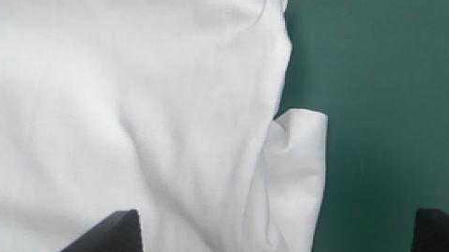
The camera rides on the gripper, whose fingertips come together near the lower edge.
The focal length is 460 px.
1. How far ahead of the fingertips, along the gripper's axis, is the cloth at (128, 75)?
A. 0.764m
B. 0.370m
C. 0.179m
C
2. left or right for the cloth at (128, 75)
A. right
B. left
B
